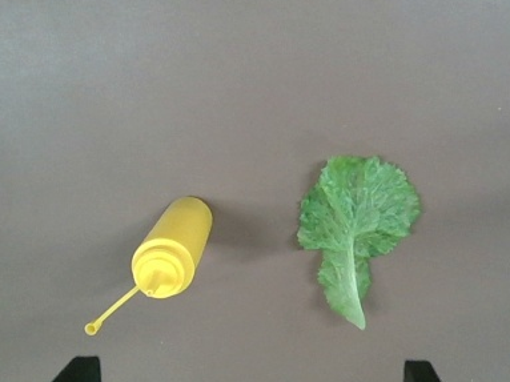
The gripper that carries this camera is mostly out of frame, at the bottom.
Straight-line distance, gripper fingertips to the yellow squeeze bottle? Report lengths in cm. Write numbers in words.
Twenty-three centimetres.
